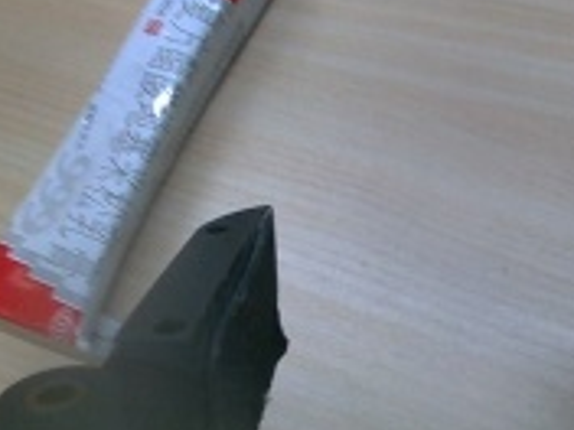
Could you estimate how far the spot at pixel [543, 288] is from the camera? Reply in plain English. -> 135 mm.
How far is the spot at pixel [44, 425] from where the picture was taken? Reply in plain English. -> That's 67 mm.
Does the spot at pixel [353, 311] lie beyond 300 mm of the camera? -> No
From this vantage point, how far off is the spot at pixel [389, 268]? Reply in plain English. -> Around 145 mm.
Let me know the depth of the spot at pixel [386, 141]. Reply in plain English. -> Its depth is about 157 mm.
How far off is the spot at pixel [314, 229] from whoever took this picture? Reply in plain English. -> The depth is 152 mm.
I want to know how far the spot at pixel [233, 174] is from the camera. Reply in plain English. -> Its depth is about 163 mm.
